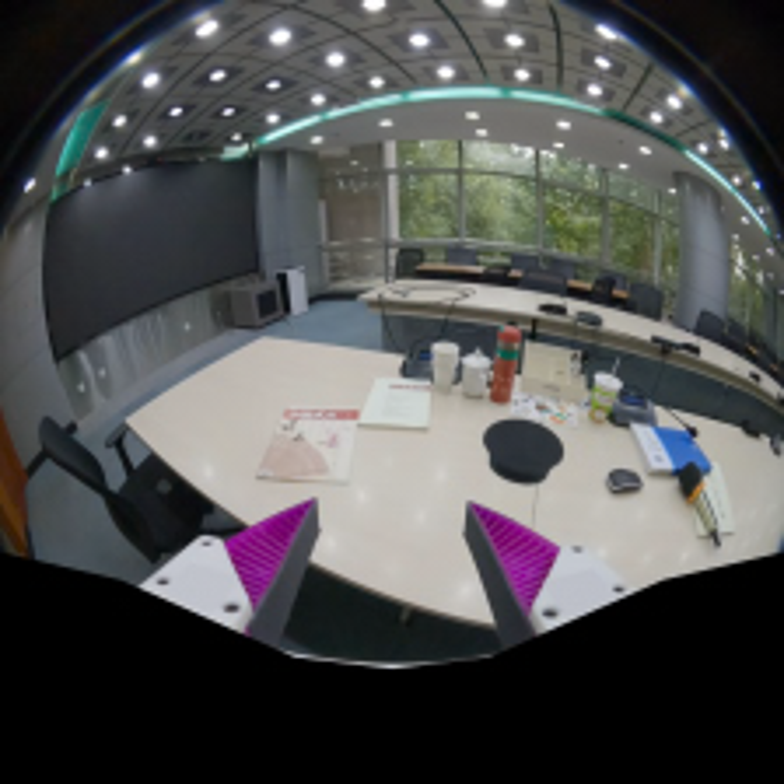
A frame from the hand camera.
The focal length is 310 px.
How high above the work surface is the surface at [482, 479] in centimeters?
Its height is 0 cm.
